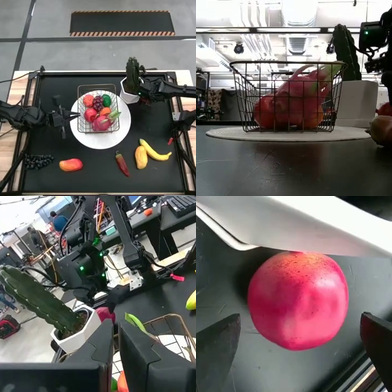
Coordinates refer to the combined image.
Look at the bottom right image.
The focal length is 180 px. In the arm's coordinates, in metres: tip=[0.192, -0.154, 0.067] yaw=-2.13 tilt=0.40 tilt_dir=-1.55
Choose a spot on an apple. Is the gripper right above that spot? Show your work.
Apple: pixel (298, 299)
Spot straight below the gripper: (304, 323)
Error right in the picture ~ -0.005 m
Error up in the picture ~ 0.015 m
Picture right, in the arm's axes = (cos(yaw), sin(yaw)) = (cos(-2.13), sin(-2.13)) = (-0.531, -0.848)
Picture up, in the arm's axes = (-sin(yaw), cos(yaw)) = (0.848, -0.531)
Move = error right * picture right + error up * picture up = -0.005 * (-0.531, -0.848) + 0.015 * (0.848, -0.531) = (0.015, -0.004) m
New position = tip + move = (0.192, -0.154) + (0.015, -0.004) = (0.207, -0.158) m
Length of the move = sqrt(0.015**2 + (-0.004)**2) = 0.016 m
Lined up (within 0.02 m)? 0.016 < 0.02, so yes
